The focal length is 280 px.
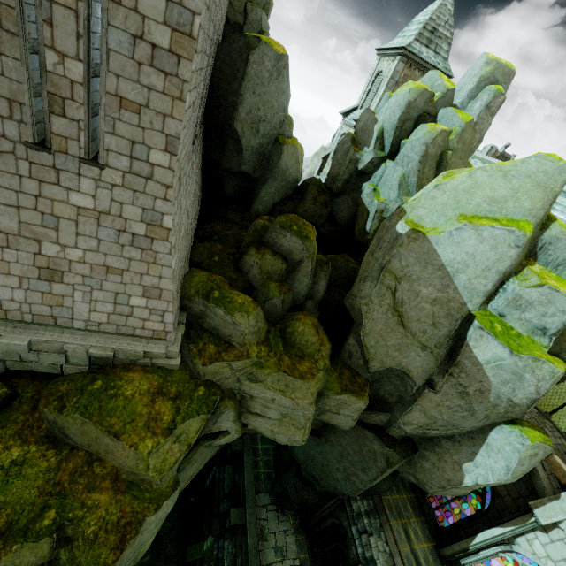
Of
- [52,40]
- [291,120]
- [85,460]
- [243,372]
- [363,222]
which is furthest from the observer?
[363,222]

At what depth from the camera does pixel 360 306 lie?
11.1 metres

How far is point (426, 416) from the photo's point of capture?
10.7m

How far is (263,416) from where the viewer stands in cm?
1023

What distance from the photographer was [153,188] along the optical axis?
21.9 feet

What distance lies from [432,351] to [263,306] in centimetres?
647

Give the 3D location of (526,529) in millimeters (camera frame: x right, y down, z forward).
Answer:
(10055, 10165, 11680)

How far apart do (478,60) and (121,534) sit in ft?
86.8

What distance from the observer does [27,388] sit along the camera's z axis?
7746 millimetres

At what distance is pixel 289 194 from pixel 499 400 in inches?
606

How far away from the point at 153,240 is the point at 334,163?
47.6 ft

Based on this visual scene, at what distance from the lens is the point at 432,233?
995 centimetres

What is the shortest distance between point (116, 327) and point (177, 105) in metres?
6.07

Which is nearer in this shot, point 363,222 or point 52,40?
point 52,40

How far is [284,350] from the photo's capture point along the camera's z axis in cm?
1082

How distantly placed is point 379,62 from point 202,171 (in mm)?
23188

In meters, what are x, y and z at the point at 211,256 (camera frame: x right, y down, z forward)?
(-3.14, -1.15, 12.50)

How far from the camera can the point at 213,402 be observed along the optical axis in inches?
340

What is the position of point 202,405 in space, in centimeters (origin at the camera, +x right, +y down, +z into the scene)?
(-240, 364, 841)

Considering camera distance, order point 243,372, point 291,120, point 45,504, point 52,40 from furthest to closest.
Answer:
point 291,120
point 243,372
point 45,504
point 52,40

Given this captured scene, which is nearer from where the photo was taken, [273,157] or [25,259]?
[25,259]

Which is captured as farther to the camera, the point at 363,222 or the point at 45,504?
the point at 363,222

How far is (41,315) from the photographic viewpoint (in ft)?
24.7
